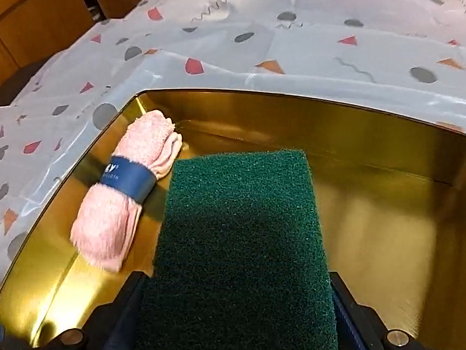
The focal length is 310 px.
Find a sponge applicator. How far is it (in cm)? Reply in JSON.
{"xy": [236, 300], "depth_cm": 9.7}
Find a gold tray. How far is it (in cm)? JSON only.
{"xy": [402, 188], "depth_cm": 19.3}
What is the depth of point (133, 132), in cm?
23.0
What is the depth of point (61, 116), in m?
0.36
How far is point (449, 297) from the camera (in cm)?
14.1
